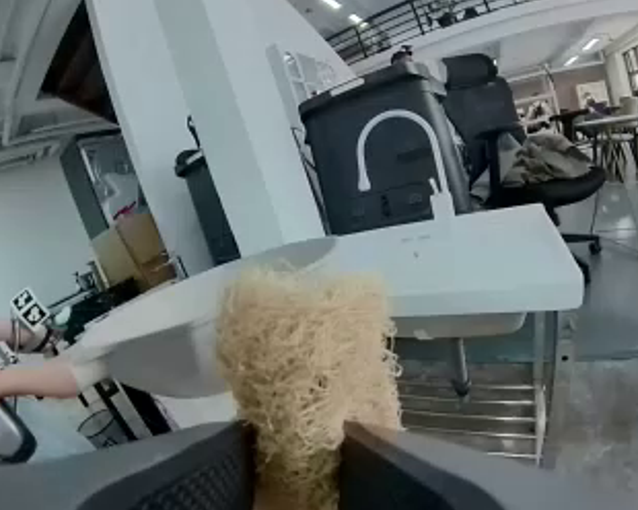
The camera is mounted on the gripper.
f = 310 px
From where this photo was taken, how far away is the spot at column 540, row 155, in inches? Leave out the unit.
50.6

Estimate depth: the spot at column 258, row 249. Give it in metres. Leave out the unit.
1.034

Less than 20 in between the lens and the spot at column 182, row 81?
No

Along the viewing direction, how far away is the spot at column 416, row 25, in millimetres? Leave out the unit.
5317

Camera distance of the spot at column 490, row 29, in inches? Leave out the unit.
169.4

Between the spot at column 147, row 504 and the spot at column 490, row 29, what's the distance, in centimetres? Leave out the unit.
645.9

